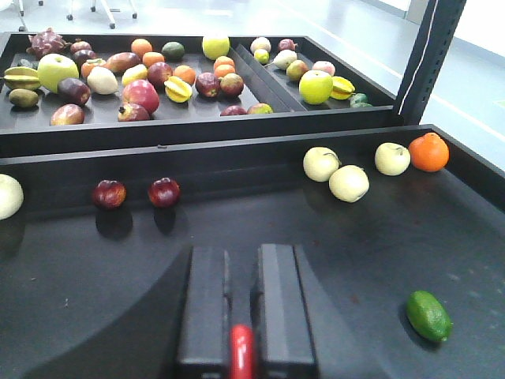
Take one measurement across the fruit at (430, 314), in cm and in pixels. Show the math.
Physical size ≈ 5.4 cm
Edges: (414, 328), (442, 305)
Size in pixels = sqrt((442 - 414)^2 + (328 - 305)^2) = 36 px
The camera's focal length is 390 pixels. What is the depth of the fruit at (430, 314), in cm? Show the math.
Depth = focal length * physical size / size in pixels = 390 * 5.4 / 36 = 58.5 cm
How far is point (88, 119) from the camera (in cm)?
106.3
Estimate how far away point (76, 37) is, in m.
1.428
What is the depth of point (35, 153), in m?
0.874
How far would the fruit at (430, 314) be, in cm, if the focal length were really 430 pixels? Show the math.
Depth = focal length * physical size / size in pixels = 430 * 5.4 / 36 = 64.5 cm
